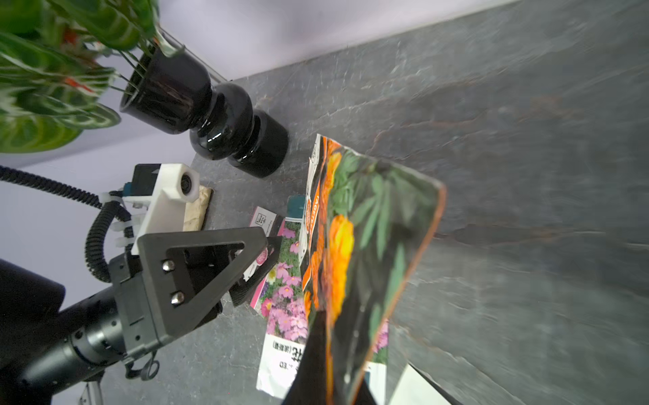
Which object, the surface at (130, 317) or the surface at (338, 371), has more distance to the camera? Tell me briefly.
Answer: The surface at (130, 317).
Distance between the surface at (491, 105) and the surface at (130, 317) please
A rough figure will do. Tell me briefly.
Answer: ~303 millimetres
How far are the surface at (104, 318) and the surface at (447, 343) from each other? A rough figure will do. Answer in a sentence.
Answer: That's roughly 234 millimetres.
